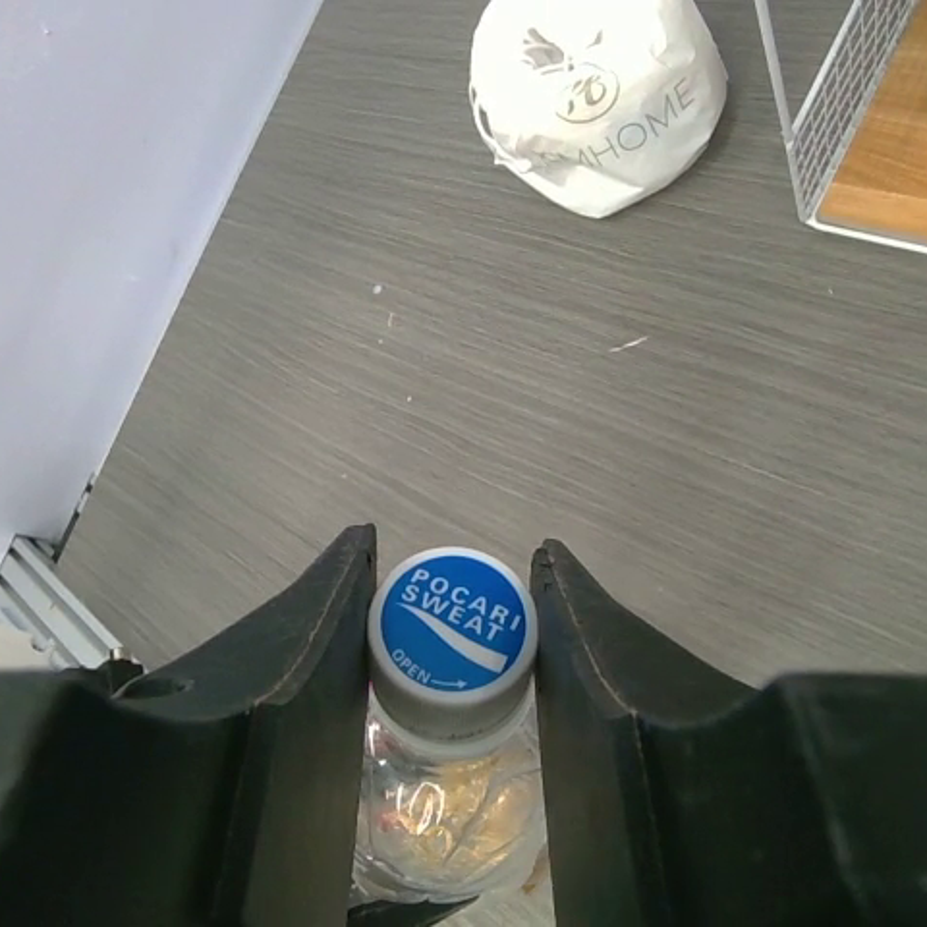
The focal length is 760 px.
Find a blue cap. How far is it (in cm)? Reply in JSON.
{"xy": [450, 626], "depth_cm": 12.7}
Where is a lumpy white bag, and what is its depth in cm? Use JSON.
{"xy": [595, 95], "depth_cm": 39.2}
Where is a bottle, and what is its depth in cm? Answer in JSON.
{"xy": [450, 802], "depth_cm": 15.6}
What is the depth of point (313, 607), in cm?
10.3
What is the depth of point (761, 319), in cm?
41.8
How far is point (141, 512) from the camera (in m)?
0.647
